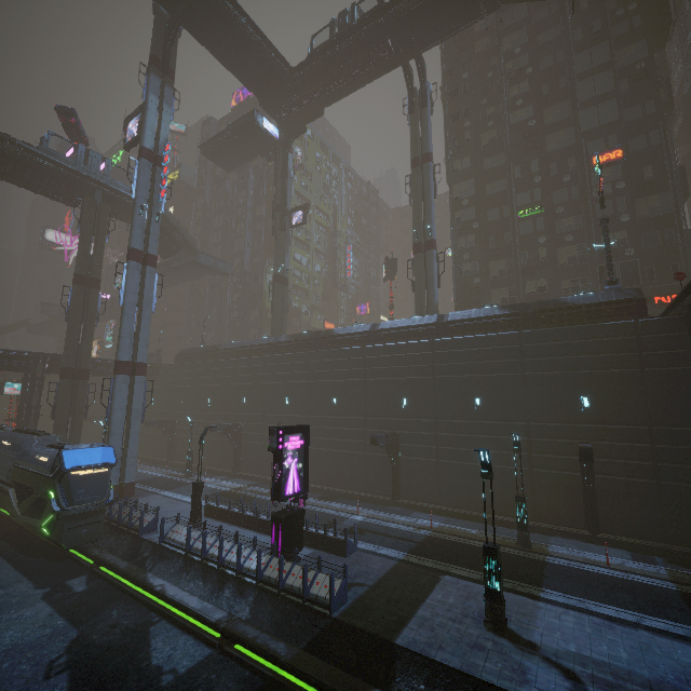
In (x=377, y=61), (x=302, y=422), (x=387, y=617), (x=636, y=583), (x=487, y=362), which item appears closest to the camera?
(x=387, y=617)

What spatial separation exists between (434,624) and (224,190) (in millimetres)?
66844

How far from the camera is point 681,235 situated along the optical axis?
27859mm

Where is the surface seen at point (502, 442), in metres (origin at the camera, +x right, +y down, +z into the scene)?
(10.33, 6.35, 22.72)

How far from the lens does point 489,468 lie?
39.0ft

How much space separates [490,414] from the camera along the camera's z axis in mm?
23531

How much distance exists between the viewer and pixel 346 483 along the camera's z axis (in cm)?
2894

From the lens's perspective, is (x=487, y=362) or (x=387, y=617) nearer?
(x=387, y=617)

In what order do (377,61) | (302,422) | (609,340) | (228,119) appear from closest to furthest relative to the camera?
1. (609,340)
2. (302,422)
3. (377,61)
4. (228,119)

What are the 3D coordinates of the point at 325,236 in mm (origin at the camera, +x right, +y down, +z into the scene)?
(-4061, -22063, 70250)

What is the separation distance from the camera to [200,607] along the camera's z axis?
42.1ft

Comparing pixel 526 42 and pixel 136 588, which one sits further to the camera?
pixel 526 42

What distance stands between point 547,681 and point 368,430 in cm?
1958

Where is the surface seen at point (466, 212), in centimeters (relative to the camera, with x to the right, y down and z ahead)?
(1284, -1410, 3653)

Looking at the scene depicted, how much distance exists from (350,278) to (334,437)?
50944 millimetres

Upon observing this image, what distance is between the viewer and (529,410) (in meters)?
22.3

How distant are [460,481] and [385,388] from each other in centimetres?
856

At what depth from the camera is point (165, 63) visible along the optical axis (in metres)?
30.8

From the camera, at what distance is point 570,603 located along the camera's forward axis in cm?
1260

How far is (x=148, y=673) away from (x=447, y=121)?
48243 millimetres

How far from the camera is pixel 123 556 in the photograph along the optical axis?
18.0m

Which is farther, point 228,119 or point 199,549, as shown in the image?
point 228,119

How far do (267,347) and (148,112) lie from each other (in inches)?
903
